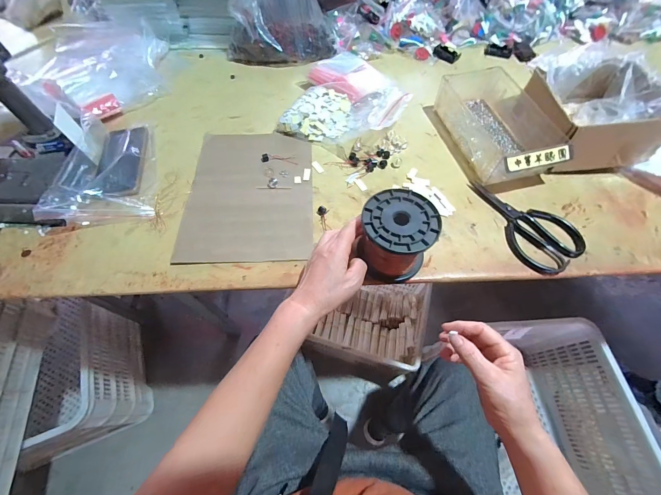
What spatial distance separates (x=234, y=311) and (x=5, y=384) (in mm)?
610

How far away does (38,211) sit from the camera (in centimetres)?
42.4

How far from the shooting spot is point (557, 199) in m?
0.489

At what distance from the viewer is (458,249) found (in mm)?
437

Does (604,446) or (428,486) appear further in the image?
(604,446)

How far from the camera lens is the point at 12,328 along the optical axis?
2.206 feet

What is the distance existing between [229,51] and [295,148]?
0.360m

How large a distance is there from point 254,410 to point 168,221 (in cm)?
32.2

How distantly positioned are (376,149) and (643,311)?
137.9 cm

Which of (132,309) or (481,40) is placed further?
(132,309)

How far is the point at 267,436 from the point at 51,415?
0.957m

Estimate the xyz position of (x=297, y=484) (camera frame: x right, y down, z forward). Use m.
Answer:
(-0.052, 0.368, 0.447)

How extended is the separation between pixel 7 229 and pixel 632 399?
134.6 centimetres

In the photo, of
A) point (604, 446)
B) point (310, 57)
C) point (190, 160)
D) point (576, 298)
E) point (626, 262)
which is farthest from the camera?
point (576, 298)

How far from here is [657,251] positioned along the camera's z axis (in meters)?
0.442

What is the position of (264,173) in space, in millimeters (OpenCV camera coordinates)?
(-117, -132, 512)

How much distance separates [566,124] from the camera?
457 mm

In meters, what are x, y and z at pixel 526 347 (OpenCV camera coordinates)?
(0.737, 0.376, 1.087)

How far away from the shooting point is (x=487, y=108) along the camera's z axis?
1.963 feet

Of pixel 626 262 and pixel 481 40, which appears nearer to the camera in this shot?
pixel 626 262

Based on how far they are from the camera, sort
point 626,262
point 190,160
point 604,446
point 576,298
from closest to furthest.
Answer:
point 626,262, point 190,160, point 604,446, point 576,298

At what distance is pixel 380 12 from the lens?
0.700 metres

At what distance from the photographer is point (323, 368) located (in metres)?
1.042
